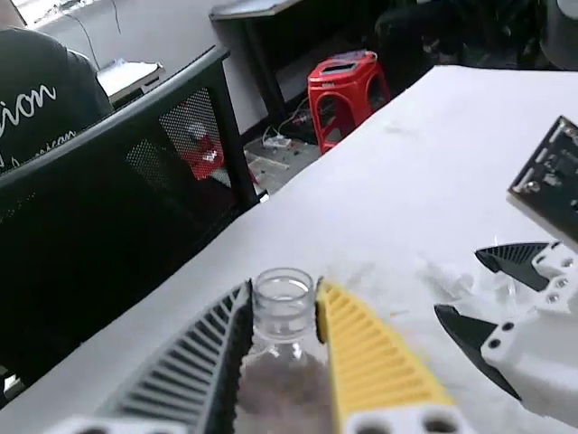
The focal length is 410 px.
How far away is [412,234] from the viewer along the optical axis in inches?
16.39

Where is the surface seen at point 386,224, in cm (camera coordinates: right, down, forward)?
(11.2, 1.2, 43.8)

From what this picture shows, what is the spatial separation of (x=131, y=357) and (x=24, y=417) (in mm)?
119

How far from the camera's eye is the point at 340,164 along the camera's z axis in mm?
543

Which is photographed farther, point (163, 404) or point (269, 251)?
point (269, 251)

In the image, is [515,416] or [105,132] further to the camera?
[105,132]

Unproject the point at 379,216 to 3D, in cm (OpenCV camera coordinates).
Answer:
(10.8, 0.3, 45.0)

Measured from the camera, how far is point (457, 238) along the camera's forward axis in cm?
39.7

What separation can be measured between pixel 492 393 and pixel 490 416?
0.017 meters

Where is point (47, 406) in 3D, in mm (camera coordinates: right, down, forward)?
(-235, 193, 412)

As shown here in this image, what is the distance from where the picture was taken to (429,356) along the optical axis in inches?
12.04

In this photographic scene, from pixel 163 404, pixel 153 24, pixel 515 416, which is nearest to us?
pixel 163 404

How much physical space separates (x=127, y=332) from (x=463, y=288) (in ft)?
1.126

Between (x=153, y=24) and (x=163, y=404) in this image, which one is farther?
(x=153, y=24)

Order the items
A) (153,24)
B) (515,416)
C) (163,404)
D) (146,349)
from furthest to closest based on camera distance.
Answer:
(153,24)
(146,349)
(515,416)
(163,404)

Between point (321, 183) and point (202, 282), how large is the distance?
0.193m

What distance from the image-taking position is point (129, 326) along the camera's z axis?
17.88 inches

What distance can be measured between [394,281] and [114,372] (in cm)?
29.1

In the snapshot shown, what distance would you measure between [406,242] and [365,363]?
33.0 centimetres

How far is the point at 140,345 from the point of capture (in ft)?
1.406

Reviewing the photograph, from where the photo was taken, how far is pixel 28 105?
537mm

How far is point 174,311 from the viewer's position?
1.468 feet

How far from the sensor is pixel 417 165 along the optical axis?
1.622 feet
